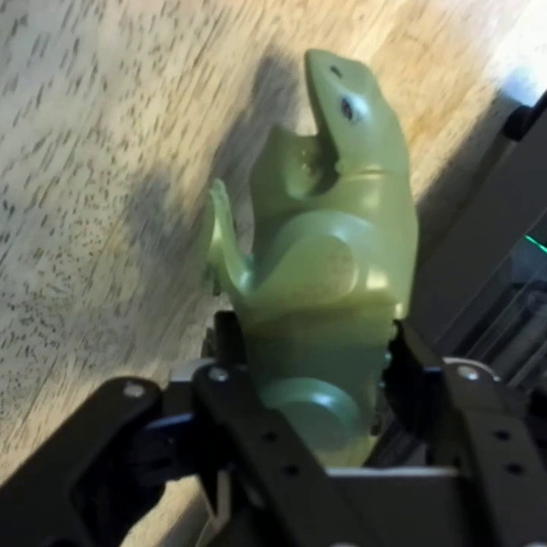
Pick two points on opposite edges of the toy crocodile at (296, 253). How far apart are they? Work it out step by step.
True size: about 5.4 cm
Edge pixels: (204, 241), (413, 270)
Size in pixels = sqrt((413 - 204)^2 + (270 - 241)^2) = 211 px
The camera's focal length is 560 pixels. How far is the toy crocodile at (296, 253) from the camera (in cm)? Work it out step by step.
Distance from the camera = focal length * true size / size in pixels = 560 * 5.4 / 211 = 14.3 cm
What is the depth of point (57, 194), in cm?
15.3
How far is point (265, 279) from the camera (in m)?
0.139
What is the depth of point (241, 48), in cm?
15.7
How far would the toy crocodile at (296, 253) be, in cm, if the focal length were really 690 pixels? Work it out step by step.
Distance from the camera = focal length * true size / size in pixels = 690 * 5.4 / 211 = 17.7 cm
